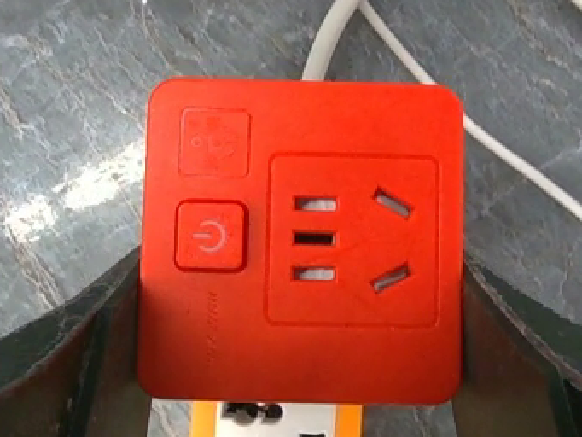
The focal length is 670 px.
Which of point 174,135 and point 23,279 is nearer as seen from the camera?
point 174,135

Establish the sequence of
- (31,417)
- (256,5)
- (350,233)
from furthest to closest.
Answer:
1. (256,5)
2. (350,233)
3. (31,417)

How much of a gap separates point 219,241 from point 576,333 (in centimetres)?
6.0

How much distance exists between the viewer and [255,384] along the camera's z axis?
0.12m

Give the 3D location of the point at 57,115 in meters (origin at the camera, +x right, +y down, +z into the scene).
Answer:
(-0.082, -0.037, 0.236)

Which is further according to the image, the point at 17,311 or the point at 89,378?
the point at 17,311

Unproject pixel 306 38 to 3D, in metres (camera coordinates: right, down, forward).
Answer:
(0.005, -0.062, 0.226)

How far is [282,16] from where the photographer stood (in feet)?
0.75

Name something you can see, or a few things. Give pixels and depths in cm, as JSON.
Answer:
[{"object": "red cube", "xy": [302, 239], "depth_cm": 12.4}]

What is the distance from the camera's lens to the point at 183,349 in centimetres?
12.2

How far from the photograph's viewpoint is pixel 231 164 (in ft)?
0.40

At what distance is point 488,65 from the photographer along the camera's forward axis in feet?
0.72

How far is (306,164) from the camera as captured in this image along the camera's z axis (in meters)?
0.12

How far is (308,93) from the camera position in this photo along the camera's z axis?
0.404ft

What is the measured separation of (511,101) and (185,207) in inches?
5.44

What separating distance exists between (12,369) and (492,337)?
71mm

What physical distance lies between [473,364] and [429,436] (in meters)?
0.11

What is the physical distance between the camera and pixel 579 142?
0.21 meters
